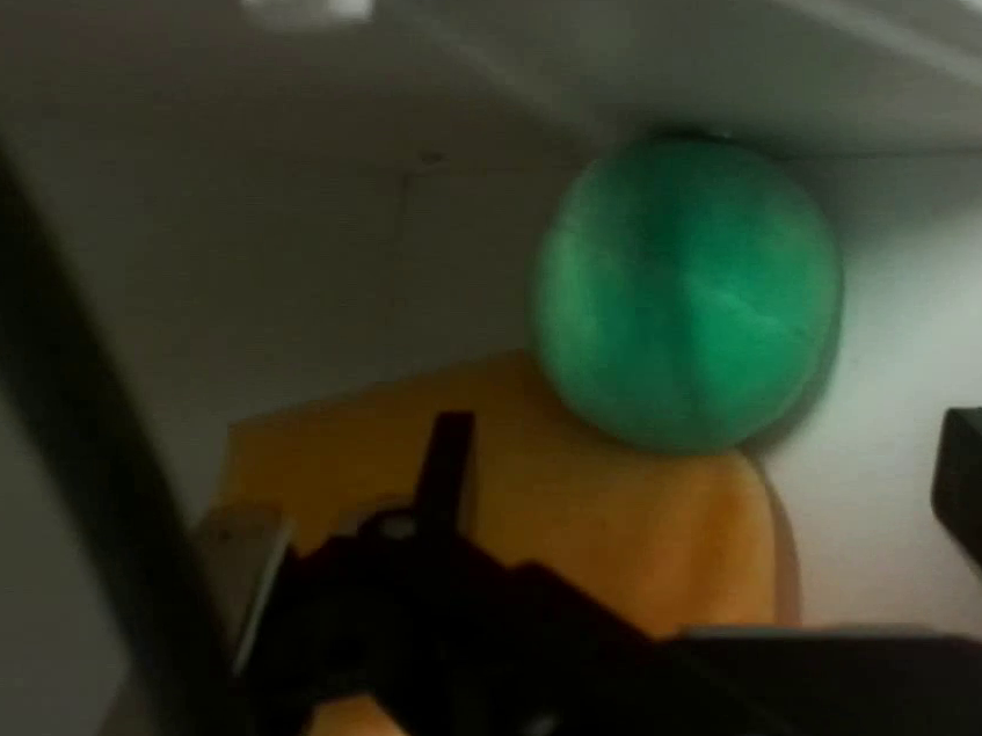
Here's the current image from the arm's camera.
object width the green plushie: 2.5 inches
camera depth of the green plushie: 6.3 inches
